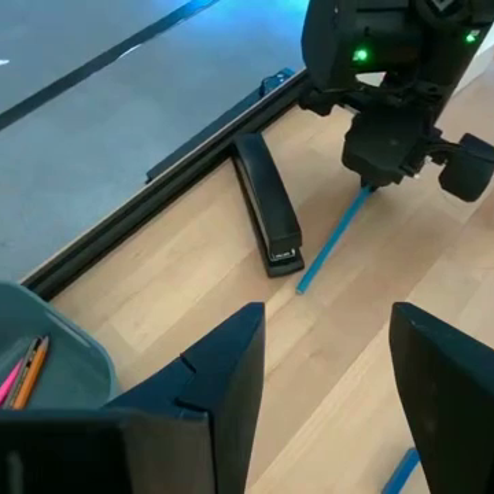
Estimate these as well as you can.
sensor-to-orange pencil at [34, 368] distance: 361 mm.
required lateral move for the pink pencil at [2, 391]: Left.
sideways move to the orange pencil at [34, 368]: Left 218 mm.
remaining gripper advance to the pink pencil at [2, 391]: 197 mm.
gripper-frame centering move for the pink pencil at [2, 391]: Left 241 mm / down 172 mm.
